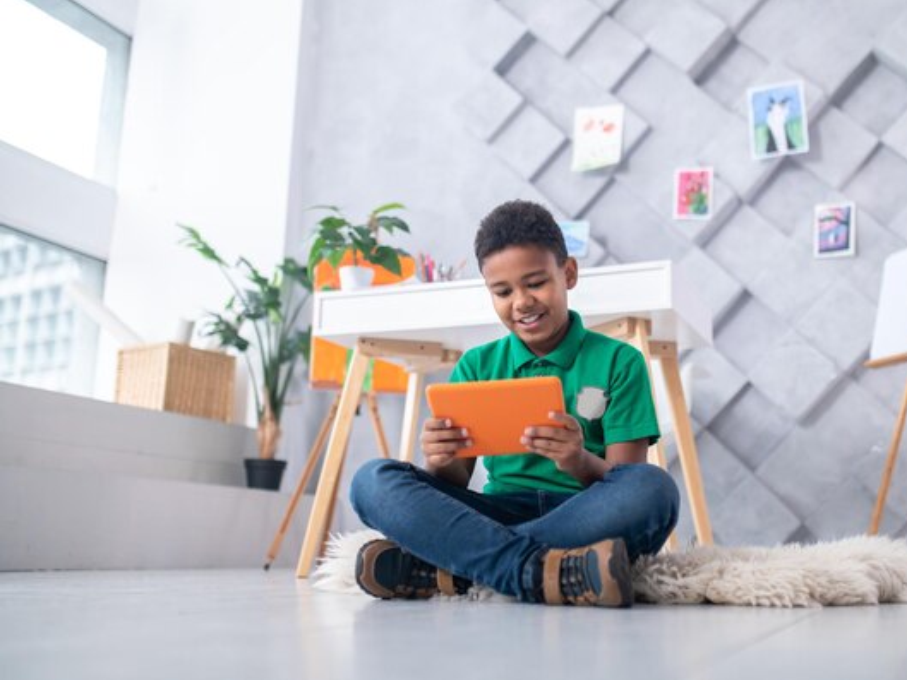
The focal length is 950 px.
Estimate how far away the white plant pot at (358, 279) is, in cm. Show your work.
Opposite edges: (338, 274), (374, 274)
Physical span ≈ 8.1 cm
Span in the image = 374 - 338 = 36 px
Depth = focal length · physical span / span in the image = 950 · 8.1 / 36 = 213.8 cm
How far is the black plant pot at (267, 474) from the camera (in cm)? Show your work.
Opposite edges: (243, 465), (286, 465)
Physical span ≈ 12.4 cm
Span in the image = 286 - 243 = 43 px
Depth = focal length · physical span / span in the image = 950 · 12.4 / 43 = 274.0 cm
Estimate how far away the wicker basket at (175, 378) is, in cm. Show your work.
Opposite edges: (116, 368), (236, 389)
Physical span ≈ 34.8 cm
Span in the image = √((236 - 116)² + (389 - 368)²) = 122 px
Depth = focal length · physical span / span in the image = 950 · 34.8 / 122 = 271.0 cm
